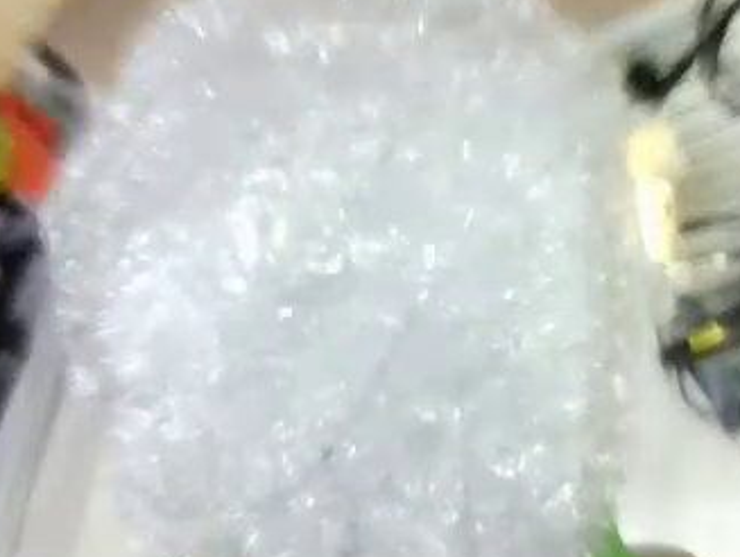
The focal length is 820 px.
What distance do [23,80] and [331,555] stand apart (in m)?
1.65

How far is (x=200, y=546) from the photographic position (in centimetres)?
10.6

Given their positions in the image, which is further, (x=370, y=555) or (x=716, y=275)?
(x=716, y=275)

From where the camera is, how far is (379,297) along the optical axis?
10.0 cm

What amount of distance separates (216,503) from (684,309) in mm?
888

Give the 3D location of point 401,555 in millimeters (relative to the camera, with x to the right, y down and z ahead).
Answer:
(4, 37, 105)

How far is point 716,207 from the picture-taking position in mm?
786

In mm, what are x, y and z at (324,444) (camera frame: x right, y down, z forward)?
(-6, 21, 102)

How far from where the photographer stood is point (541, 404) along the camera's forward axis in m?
0.10

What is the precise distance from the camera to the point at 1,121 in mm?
1519

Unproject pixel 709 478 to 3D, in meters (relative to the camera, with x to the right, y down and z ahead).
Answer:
(0.437, 0.261, 0.983)

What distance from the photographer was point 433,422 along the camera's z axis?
0.334 feet

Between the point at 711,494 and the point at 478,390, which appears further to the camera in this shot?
the point at 711,494

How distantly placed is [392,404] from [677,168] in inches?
27.61

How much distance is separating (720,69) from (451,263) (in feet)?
2.15

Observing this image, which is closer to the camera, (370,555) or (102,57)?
(370,555)

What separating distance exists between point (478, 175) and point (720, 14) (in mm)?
607

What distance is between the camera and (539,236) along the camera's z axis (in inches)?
3.92

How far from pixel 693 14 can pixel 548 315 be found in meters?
0.61

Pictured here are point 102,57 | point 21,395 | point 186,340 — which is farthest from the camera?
point 21,395

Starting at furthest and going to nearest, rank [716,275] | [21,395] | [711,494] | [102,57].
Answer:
[21,395] → [711,494] → [716,275] → [102,57]

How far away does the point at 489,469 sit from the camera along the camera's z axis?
10.3 centimetres

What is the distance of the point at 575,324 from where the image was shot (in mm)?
101
